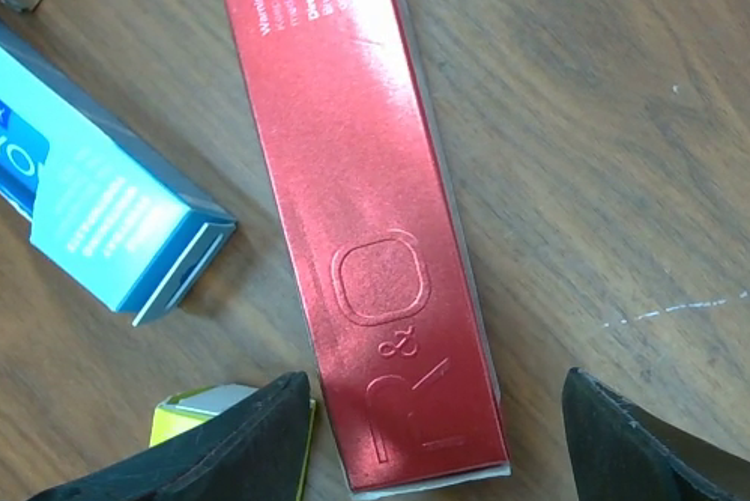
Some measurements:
Operator: Advance the TCP 2.7 cm along its approach direction: would it remain short of the blue box at (116, 214)?
Robot: Yep.
Operator: Can you see if the red toothpaste box at (316, 9) is left of the fingertips?
Robot: Yep.
Operator: How much left-right adjustment before the fingers are lined up with the blue box at (116, 214)? Answer in cm. Tell me briefly.
Robot: Probably 8.6 cm left.
Operator: tcp to the red toothpaste box at (316, 9) along the approach axis, how far
Answer in cm. Tell me briefly.
Robot: Estimated 6.5 cm.
